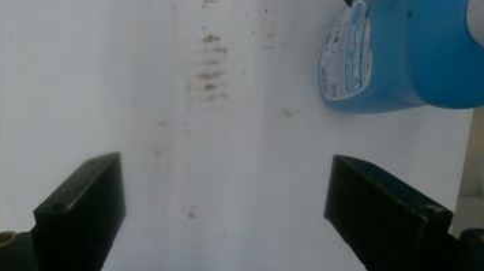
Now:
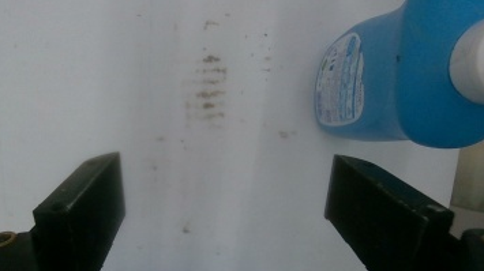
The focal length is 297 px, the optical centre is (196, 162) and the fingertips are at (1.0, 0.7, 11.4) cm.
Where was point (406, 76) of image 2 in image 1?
[418, 32]
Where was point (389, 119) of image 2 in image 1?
[400, 83]
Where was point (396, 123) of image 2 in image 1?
[408, 86]
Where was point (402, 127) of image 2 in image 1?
[416, 90]
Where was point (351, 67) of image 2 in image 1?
[357, 35]
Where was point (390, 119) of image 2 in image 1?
[402, 83]
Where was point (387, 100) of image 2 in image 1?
[398, 61]
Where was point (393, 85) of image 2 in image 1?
[404, 43]
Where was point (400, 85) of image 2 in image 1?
[412, 42]
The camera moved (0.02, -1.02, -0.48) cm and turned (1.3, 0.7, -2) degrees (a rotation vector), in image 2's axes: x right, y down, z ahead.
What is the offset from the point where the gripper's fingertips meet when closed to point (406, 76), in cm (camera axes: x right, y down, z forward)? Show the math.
Match in image 1: (418, 32)
Lens distortion: small
Without the rotation = (418, 32) rotated by (-1.3, -0.7, 2) degrees = (415, 49)
Parallax in y = 49 - 76 = -27 px
Pixels from centre = 49 - 162 = -113 px
Depth = (focal length * move down - pixels from centre * move ahead) / parallax = (297 * (-1.02) - (-113) * (-0.48)) / (-27) = (-302.94 - 54.24) / (-27) = -357.18 / (-27) = 13.2 cm
Right of the camera = (x - centre x) * depth / focal length = (406 - 196) * 13.2 / 297 = 9.3 cm
Down from the camera = (y - centre y) * depth / focal length = (76 - 162) * 13.2 / 297 = -3.8 cm
Offset = (right, down, depth) - fingertips = (9.3, -3.8, 13.2) - (1.0, 0.7, 11.4) = (8.3, -4.5, 1.8) cm
Would the fingertips close on that exact spot? no
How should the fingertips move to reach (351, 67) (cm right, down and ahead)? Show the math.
Match in image 1: (357, 35)
Lens distortion: small
Without the rotation = (357, 35) rotated by (-1.3, -0.7, 2) degrees = (355, 49)
Parallax in y = 49 - 67 = -18 px
Pixels from centre = 49 - 162 = -113 px
Depth = (focal length * move down - pixels from centre * move ahead) / parallax = (297 * (-1.02) - (-113) * (-0.48)) / (-18) = (-302.94 - 54.24) / (-18) = -357.18 / (-18) = 19.8 cm
Right of the camera = (x - centre x) * depth / focal length = (351 - 196) * 19.8 / 297 = 10.3 cm
Down from the camera = (y - centre y) * depth / focal length = (67 - 162) * 19.8 / 297 = -6.3 cm
Offset = (right, down, depth) - fingertips = (10.3, -6.3, 19.8) - (1.0, 0.7, 11.4) = (9.3, -7.0, 8.4) cm
Would the fingertips close on that exact spot? no
